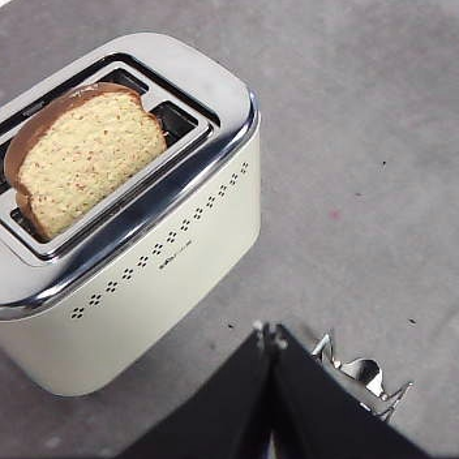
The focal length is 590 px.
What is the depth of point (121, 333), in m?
0.445
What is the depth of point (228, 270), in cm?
57.0
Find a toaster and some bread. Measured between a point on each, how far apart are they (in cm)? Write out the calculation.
Toaster: at (76, 303), depth ≈ 37.6 cm
Bread: at (94, 136), depth ≈ 38.3 cm
Gap across the image ≈ 10.7 cm
Depth gap = 38.3 − 37.6 = 0.7 cm
Distance = √(gap across the image² + depth gap²) = √(10.7² + 0.7²) = 10.7 cm
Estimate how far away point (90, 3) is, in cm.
79.1
